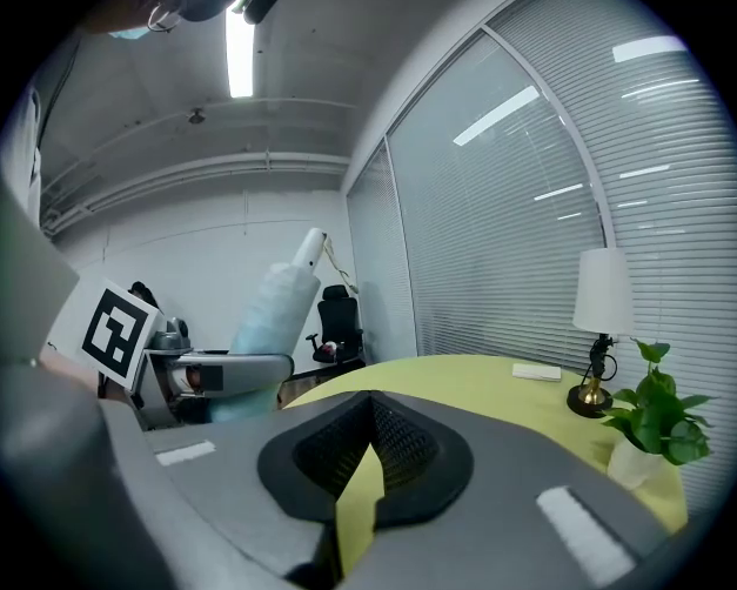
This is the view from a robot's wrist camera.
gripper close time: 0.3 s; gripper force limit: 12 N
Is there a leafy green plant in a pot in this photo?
Yes, there is.
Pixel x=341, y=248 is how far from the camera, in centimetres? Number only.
234
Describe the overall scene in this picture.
A wide-angle view from a gripper shows a room with white walls, a long ceiling light and glass partitions with blinds. A yellow-green table holds a lamp, a potted plant and a small flat white item, and a black office chair stands in the background. On the left, another gripper with a black-and-white square marker is by a long pale blue object with a white handle.
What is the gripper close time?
The gripper close time is 0.3 s.
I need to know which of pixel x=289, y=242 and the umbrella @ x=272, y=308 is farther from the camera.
pixel x=289, y=242
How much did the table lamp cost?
Can't tell from the photo.
